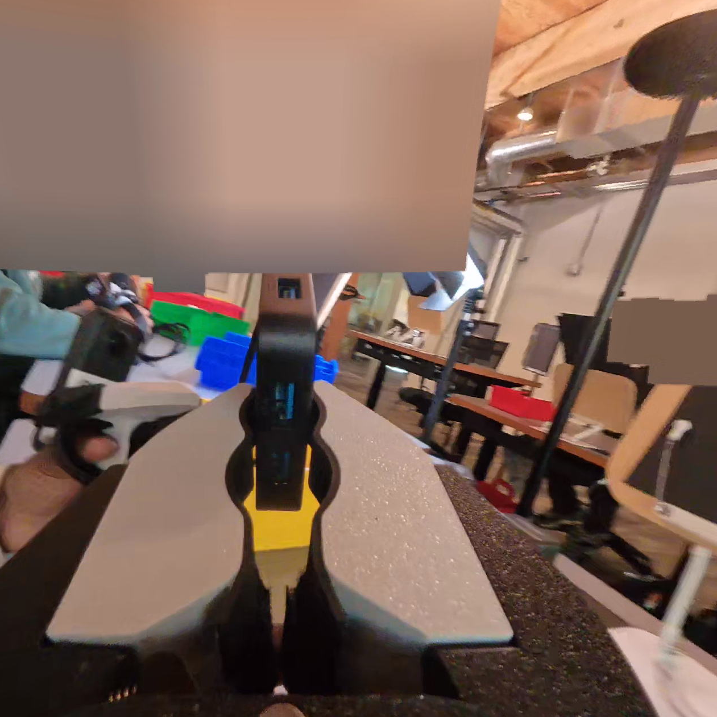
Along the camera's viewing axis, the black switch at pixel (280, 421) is 106 mm out.
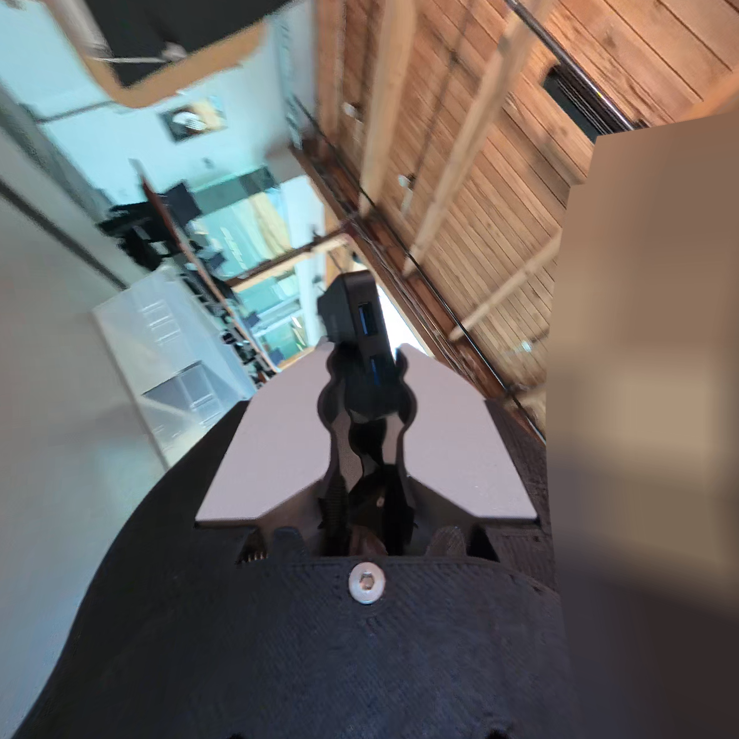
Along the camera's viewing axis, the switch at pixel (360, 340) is 122 mm out.
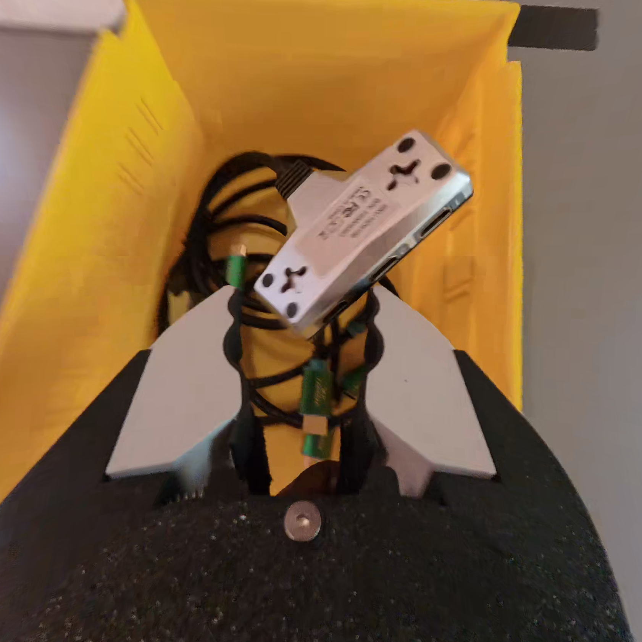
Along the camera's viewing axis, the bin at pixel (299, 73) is 191 mm out.
